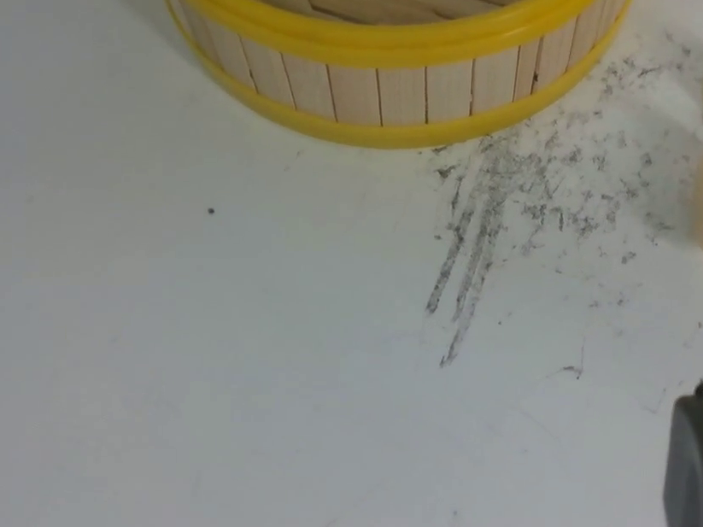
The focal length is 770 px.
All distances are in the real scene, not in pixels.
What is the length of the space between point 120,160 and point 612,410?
9.31 inches

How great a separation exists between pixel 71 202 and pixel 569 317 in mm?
218

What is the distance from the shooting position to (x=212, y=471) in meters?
0.29

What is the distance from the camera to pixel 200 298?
1.067 feet

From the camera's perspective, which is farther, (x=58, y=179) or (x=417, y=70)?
(x=58, y=179)

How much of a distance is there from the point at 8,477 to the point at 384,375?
143mm

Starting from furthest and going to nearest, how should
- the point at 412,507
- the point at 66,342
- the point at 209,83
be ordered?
1. the point at 209,83
2. the point at 66,342
3. the point at 412,507

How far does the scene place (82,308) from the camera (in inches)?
12.99

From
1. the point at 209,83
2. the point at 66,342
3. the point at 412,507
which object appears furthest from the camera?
the point at 209,83

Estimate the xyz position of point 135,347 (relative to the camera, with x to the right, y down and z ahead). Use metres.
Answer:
(-0.085, 0.033, 0.319)

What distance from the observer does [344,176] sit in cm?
34.2

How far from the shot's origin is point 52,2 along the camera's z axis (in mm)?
407

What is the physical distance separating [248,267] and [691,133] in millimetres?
200

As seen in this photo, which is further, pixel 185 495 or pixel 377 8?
pixel 377 8

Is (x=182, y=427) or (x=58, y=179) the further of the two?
(x=58, y=179)

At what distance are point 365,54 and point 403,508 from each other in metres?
0.17

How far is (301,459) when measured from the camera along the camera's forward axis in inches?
11.45

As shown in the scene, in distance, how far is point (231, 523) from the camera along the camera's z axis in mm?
284

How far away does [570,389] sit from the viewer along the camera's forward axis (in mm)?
288

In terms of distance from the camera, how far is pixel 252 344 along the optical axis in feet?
1.03

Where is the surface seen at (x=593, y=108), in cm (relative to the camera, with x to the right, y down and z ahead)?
(10.9, -7.0, 34.1)

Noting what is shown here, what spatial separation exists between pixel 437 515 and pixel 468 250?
0.11 m

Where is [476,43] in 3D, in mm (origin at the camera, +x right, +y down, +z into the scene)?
(46, -82, 287)
